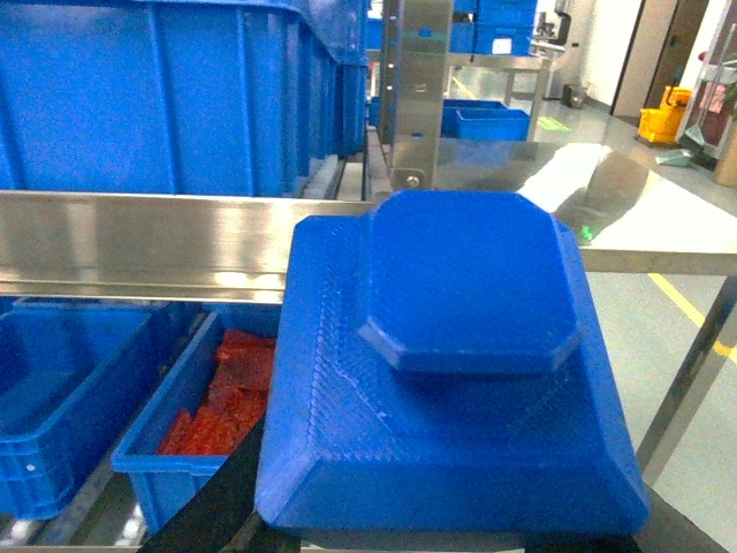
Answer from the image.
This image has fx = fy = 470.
<question>what is distance of point x=266, y=99 to the camera
A rough figure will do. Tell me briefly.</question>
<answer>The camera is 378 mm from point x=266, y=99.</answer>
<question>Has point x=107, y=127 got more than 800 mm of space between it and the camera? (Y/N)</question>
<answer>N.</answer>
<question>Any idea how far point x=75, y=464 is from point x=291, y=485? A rough figure will do. Tell me briefly.</question>
<answer>Roughly 897 mm in a straight line.</answer>
